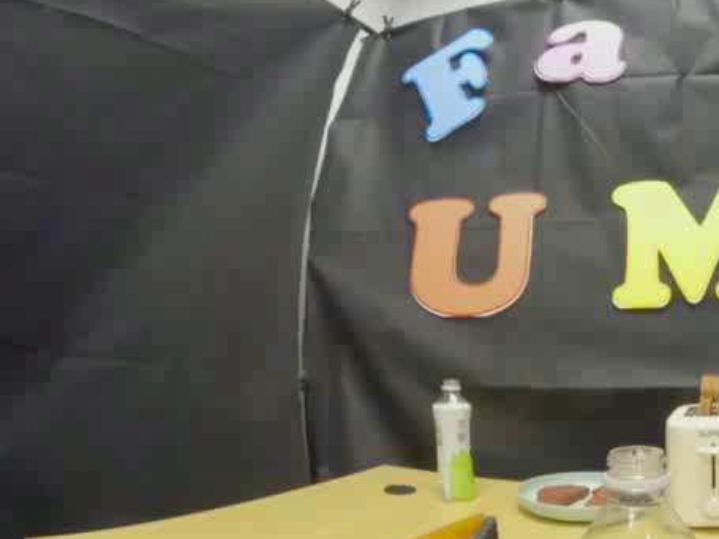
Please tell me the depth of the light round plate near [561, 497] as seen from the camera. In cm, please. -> 59.4cm
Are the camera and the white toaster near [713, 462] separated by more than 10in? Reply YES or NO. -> YES
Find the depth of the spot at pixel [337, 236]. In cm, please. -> 115.6cm
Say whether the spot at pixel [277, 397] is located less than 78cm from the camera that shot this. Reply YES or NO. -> NO
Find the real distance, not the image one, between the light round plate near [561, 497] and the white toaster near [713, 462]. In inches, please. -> 9.2in
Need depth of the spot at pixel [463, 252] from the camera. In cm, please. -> 104.5cm
